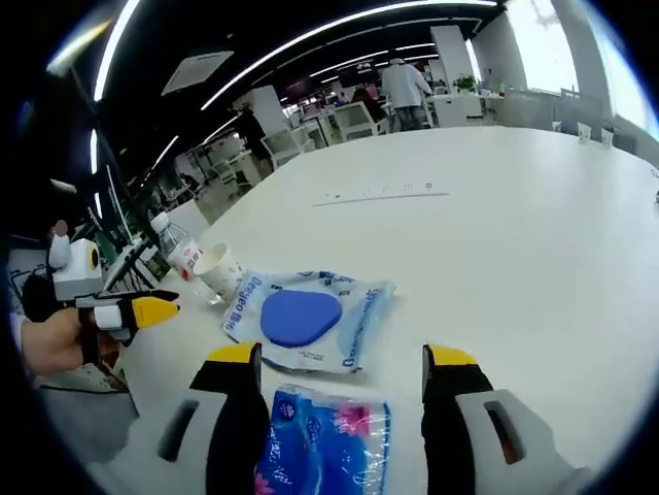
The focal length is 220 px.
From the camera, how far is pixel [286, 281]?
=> About 29.4 cm
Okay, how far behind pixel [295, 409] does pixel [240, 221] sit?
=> About 44.0 cm
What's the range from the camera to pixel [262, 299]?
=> About 28.4 cm
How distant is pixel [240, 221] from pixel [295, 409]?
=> About 55.6 cm
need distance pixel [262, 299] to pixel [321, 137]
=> About 373.6 cm
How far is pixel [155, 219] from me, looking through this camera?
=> About 23.8 cm
